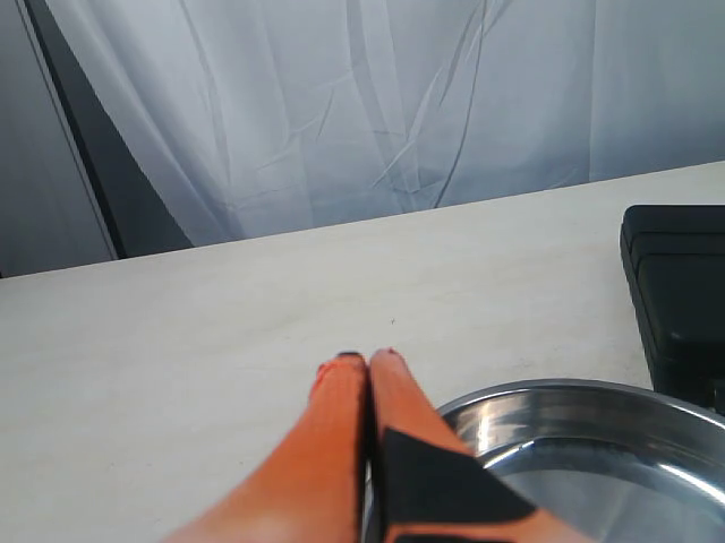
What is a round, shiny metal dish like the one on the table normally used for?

It is normally used for holding food or other items.

I'm trying to figure out how much farther back the dark vertical strip seen at [102, 148] is than the case seen at [677, 295]. Any idea? Answer in m. No need to be exact. Tell me briefly.

0.35 metres farther.

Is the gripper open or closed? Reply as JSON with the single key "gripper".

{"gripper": "closed"}

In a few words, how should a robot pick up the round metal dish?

Grip the rim and keep it level.

How much distance separates the camera from the surface at [620, 130]? Answer in m. No need to be exact. Answer in a sentence.

The depth is 0.75 metres.

the depth at the surface at [317, 160]? Answer in m. No need to be exact. Answer in a sentence.

The camera is 0.73 metres from the surface at [317, 160].

